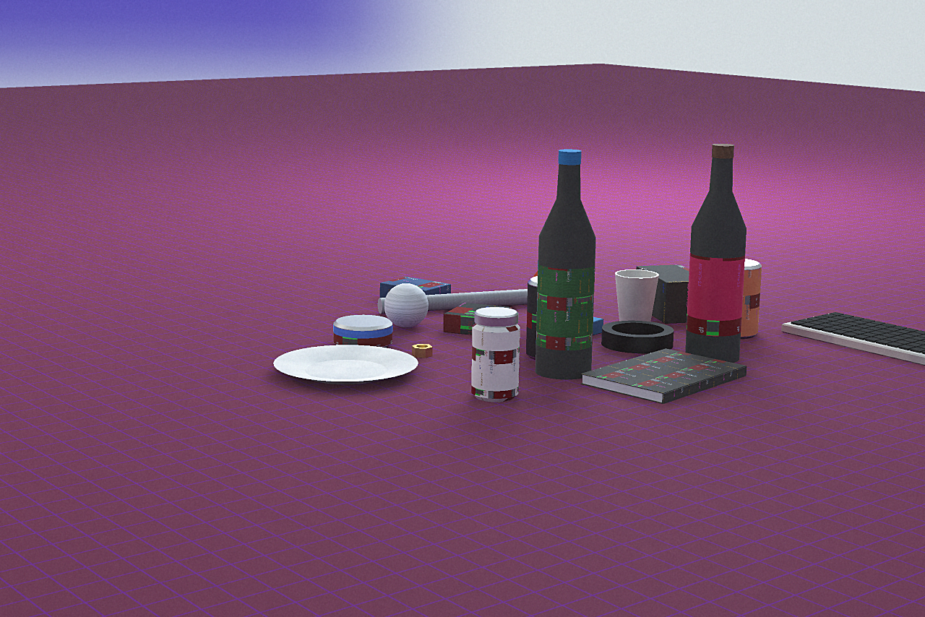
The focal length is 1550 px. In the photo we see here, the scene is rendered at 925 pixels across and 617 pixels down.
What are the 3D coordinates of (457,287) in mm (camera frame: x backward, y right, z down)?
(-2635, -9, -35)

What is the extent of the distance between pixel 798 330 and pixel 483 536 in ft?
3.197

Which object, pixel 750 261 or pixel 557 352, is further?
pixel 750 261

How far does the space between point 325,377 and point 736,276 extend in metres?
0.581

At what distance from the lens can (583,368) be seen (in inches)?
81.72

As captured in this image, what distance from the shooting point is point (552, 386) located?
2.033 metres

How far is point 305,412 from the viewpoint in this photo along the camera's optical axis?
6.244 feet

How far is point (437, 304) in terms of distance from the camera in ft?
8.032

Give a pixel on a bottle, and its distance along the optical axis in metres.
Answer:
(566, 280), 2.040 metres

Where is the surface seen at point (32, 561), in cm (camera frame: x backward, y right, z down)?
(-142.3, -39.3, 23.2)

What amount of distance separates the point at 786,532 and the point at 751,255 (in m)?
1.499

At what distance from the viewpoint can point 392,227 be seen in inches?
126.37

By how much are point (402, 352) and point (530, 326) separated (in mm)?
181

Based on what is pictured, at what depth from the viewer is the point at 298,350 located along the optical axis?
2144 millimetres

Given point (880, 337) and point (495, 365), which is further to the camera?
point (880, 337)

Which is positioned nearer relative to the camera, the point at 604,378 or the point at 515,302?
the point at 604,378

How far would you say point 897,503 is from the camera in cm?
161.4

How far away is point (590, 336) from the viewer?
2.076 metres
